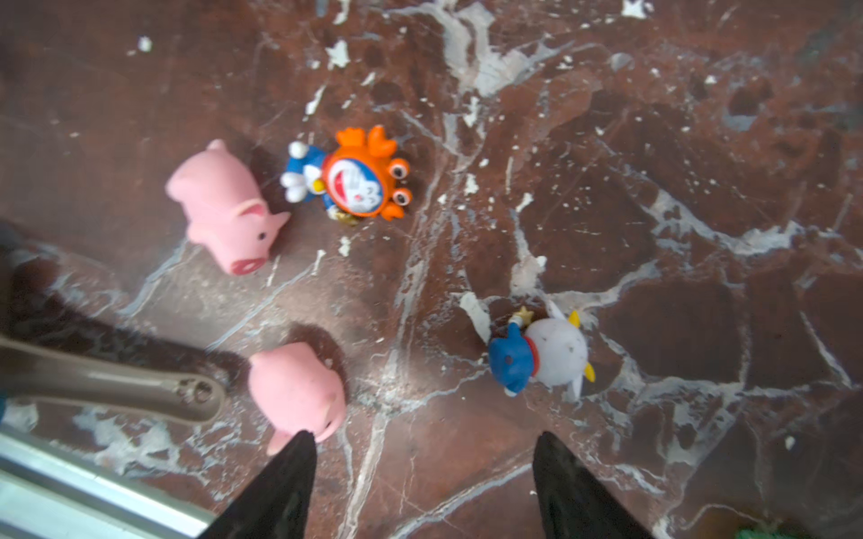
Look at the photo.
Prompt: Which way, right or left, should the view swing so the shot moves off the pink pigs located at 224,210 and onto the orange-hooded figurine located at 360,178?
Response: right

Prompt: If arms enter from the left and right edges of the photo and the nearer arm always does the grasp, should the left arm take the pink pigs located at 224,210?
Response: yes

